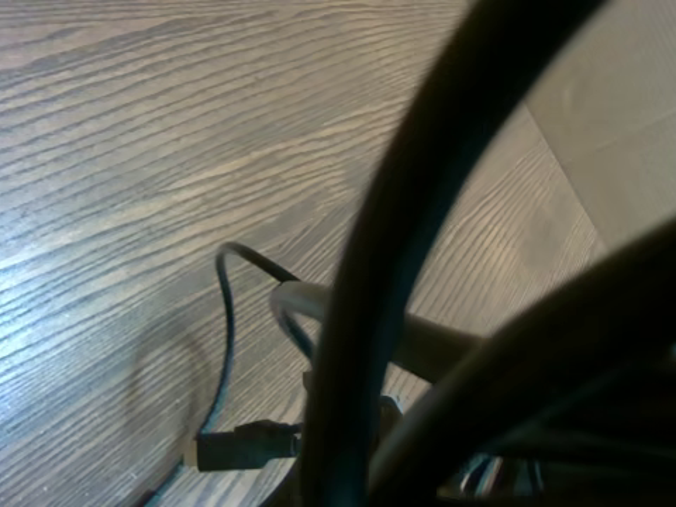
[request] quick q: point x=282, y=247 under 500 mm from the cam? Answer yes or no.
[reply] yes
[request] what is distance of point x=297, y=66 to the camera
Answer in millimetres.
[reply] I'd say 438 mm.
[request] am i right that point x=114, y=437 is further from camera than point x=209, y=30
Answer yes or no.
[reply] no
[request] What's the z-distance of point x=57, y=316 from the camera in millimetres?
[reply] That's 250 mm.
